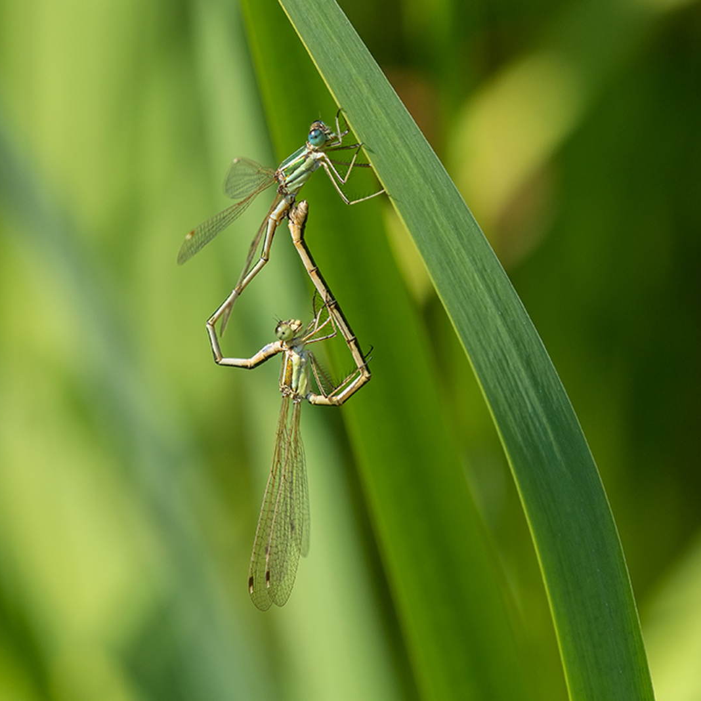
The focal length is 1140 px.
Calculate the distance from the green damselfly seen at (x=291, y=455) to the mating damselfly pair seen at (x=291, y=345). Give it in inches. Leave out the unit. 0.4
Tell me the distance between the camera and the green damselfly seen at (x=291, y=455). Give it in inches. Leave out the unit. 4.5
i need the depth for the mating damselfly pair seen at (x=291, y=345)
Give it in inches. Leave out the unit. 4.4
